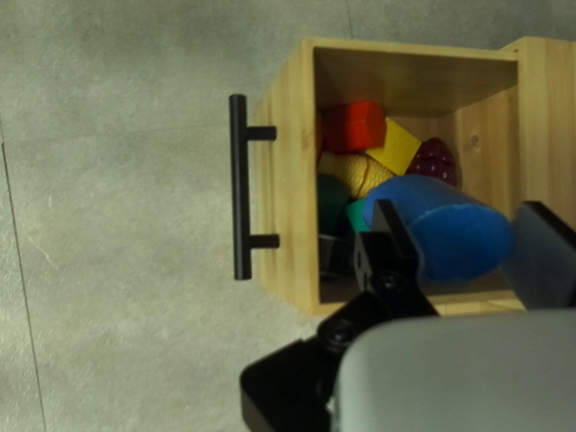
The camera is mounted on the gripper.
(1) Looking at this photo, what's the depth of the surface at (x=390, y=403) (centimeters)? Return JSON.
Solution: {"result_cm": 6.7}
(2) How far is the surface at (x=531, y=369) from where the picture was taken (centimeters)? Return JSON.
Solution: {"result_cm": 7.0}
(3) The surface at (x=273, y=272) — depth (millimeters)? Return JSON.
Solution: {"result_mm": 315}
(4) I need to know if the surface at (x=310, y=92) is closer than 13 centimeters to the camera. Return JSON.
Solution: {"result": false}
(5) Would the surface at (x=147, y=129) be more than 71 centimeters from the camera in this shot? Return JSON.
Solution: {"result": false}
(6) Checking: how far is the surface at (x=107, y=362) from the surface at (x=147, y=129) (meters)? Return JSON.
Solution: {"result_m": 0.195}
